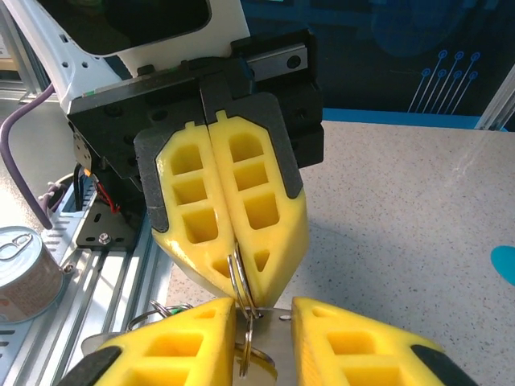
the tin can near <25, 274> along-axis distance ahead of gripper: 15cm.
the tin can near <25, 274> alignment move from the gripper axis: Left 21cm, down 12cm.
